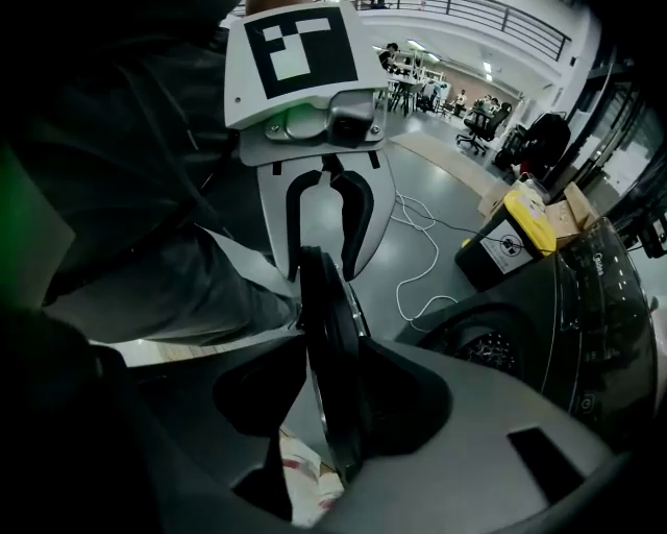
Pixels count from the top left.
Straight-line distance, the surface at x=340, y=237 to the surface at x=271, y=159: 99 cm.
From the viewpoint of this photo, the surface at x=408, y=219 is 110 cm away.
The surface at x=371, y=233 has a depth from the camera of 12 cm.
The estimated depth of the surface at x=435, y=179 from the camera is 135 cm.
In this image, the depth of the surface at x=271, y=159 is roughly 9 cm.
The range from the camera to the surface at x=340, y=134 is 8 cm.
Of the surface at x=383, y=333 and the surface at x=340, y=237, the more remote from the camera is the surface at x=340, y=237.
